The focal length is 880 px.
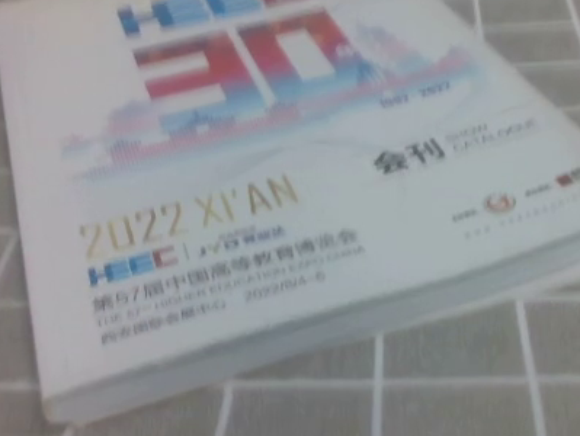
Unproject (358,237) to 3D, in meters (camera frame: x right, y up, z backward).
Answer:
(0.024, -0.007, -0.310)

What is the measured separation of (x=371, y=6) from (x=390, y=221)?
0.537ft

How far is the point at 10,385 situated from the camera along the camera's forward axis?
0.967ft

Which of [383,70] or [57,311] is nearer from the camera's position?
[57,311]

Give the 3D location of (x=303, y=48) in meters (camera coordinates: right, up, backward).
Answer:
(0.006, 0.079, -0.414)

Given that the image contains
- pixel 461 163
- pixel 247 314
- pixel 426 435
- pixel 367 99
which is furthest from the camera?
pixel 367 99

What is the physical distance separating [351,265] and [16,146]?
16.6 centimetres

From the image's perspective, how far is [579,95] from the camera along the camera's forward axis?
1.286 ft

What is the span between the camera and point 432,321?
295mm

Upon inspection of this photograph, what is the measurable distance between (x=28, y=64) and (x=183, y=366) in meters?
0.21

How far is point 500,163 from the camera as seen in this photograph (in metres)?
0.33

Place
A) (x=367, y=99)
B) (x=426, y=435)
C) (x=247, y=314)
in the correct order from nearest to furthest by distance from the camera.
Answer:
1. (x=426, y=435)
2. (x=247, y=314)
3. (x=367, y=99)

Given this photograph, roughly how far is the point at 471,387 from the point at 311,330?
5.4 cm

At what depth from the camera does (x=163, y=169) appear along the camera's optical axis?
35.3 centimetres

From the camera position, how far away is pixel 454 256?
296 millimetres

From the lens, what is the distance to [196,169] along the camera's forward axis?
13.81 inches

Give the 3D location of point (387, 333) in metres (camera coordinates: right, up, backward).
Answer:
(0.033, -0.039, -0.294)

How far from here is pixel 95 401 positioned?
10.88 inches

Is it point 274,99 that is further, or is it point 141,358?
point 274,99

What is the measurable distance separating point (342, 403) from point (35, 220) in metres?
0.14

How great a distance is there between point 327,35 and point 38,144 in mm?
143

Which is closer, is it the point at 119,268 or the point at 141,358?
the point at 141,358

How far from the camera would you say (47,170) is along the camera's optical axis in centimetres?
36.3
